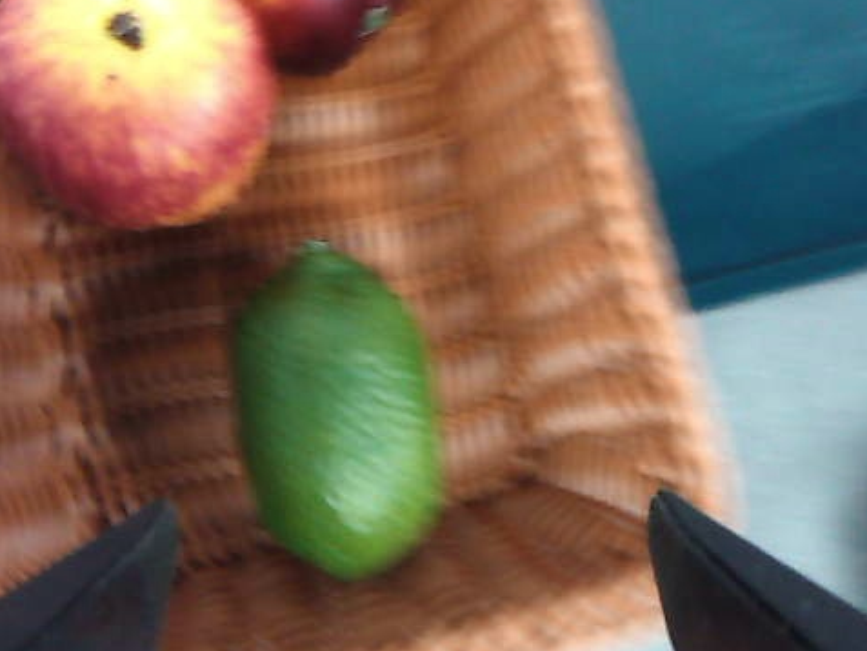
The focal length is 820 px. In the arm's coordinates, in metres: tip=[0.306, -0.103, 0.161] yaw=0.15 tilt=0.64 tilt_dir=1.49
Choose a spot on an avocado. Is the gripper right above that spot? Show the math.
Avocado: at (338, 411)
Where the gripper would land: (365, 527)
Gap right in the picture ≈ -0.007 m
Gap up in the picture ≈ 0.027 m
Picture right, in the arm's axes = (cos(yaw), sin(yaw)) = (cos(0.15), sin(0.15)) = (0.989, 0.149)
Picture up, in the arm's axes = (-sin(yaw), cos(yaw)) = (-0.149, 0.989)
Move = gap right · picture right + gap up · picture up = -0.007 · (0.989, 0.149) + 0.027 · (-0.149, 0.989) = (-0.011, 0.026) m
Target = tip + move = (0.306, -0.103) + (-0.011, 0.026) = (0.295, -0.077) m
Distance to move = √((-0.011)² + 0.026²) = 0.028 m
Lined up (within 0.02 m)? 0.028 ≥ 0.02, so no
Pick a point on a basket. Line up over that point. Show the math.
Basket: at (548, 322)
Where the gripper would land: (365, 527)
Gap right in the picture ≈ 0.058 m
Gap up in the picture ≈ 0.061 m
Picture right, in the arm's axes = (cos(yaw), sin(yaw)) = (cos(0.15), sin(0.15)) = (0.989, 0.149)
Picture up, in the arm's axes = (-sin(yaw), cos(yaw)) = (-0.149, 0.989)
Move = gap right · picture right + gap up · picture up = 0.058 · (0.989, 0.149) + 0.061 · (-0.149, 0.989) = (0.048, 0.069) m
Target = tip + move = (0.306, -0.103) + (0.048, 0.069) = (0.354, -0.034) m
Distance to move = √(0.048² + 0.069²) = 0.084 m
Lined up already (within 0.02 m)? 0.084 ≥ 0.02, so no
